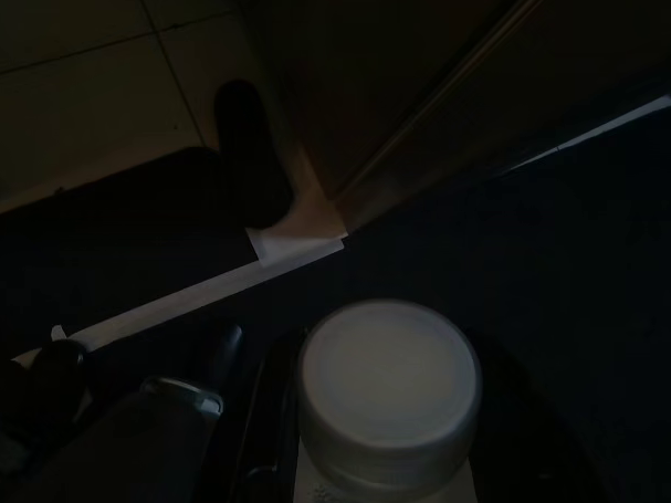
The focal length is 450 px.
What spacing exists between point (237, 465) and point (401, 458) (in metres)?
0.03

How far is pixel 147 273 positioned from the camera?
0.54m

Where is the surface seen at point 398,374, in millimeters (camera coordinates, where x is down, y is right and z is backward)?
(21, 11, -77)

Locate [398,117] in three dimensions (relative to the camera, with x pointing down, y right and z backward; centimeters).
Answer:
(-8.8, 4.1, -29.4)

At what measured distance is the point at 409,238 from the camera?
0.59m

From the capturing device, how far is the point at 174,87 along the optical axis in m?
0.56

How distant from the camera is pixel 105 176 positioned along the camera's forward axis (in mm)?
543

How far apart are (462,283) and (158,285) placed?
38.6cm

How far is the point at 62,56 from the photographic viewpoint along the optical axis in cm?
53.9

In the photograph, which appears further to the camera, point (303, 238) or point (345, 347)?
point (303, 238)

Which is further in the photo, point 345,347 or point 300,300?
point 300,300

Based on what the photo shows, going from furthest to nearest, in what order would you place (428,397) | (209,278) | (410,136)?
(209,278) → (410,136) → (428,397)

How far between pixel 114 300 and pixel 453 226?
0.43m

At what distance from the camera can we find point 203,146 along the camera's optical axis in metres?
0.56

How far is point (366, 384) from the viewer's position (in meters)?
0.08

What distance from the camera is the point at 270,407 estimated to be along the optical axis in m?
0.07

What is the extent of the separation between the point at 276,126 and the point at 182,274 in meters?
0.22

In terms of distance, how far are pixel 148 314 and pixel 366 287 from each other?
26.6 centimetres

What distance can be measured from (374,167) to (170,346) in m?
0.33

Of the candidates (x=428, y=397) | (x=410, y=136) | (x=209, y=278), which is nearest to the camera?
(x=428, y=397)

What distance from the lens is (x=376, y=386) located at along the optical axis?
75 millimetres

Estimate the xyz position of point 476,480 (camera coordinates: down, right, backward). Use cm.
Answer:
(3.7, 2.3, -7.2)

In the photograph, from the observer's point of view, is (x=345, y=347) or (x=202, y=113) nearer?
(x=345, y=347)
